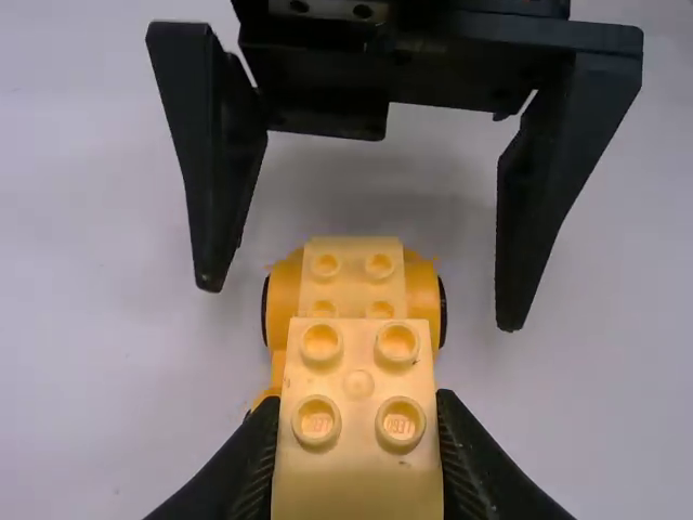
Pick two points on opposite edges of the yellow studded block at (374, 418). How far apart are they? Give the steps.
Physical size ≈ 3.1 cm
Edge pixels: (279, 418), (435, 418)
Size in the image = 435 − 279 = 156 px
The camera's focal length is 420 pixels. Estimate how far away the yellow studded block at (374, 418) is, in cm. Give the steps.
Distance = focal length × physical size / size in the image = 420 × 3.1 / 156 = 8.3 cm
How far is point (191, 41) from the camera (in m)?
0.116
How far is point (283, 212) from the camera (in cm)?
19.7
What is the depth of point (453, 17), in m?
0.114
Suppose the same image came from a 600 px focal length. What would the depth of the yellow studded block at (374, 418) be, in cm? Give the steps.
Distance = focal length × physical size / size in the image = 600 × 3.1 / 156 = 11.9 cm
